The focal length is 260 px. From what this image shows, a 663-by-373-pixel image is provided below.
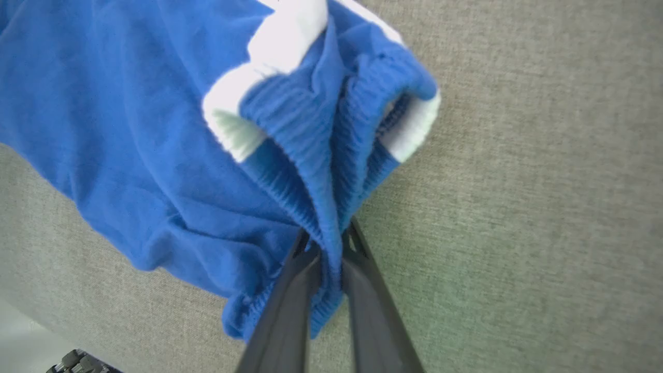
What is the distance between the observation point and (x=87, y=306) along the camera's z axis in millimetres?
154

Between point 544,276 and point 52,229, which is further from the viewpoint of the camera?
point 52,229

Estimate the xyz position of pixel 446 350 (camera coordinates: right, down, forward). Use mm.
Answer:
(50, 72, 109)

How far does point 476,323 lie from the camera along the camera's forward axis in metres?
0.106

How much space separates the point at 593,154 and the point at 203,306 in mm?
191

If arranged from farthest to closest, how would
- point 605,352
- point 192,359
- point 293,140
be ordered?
point 192,359
point 605,352
point 293,140

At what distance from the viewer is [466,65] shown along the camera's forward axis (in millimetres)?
108

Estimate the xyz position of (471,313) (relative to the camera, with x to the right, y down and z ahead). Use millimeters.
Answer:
(59, 54, 106)

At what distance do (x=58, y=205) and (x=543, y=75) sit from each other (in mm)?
267

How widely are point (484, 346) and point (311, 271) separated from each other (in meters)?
0.089

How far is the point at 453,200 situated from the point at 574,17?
0.308ft

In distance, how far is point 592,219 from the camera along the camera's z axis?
97 millimetres

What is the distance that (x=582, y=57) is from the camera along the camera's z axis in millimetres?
100

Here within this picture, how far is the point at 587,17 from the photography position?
102 millimetres

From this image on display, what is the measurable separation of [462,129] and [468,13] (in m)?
0.052

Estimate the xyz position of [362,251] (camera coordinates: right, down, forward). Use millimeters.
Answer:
(10, 21, 80)

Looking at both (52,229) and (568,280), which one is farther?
(52,229)

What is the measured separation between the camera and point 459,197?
106mm

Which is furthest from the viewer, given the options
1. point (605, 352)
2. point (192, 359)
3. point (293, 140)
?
point (192, 359)

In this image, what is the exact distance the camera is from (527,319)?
0.333 ft

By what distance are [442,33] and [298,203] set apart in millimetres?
98

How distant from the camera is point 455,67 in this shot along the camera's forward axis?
0.108 meters

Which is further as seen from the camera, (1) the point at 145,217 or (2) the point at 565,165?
(1) the point at 145,217
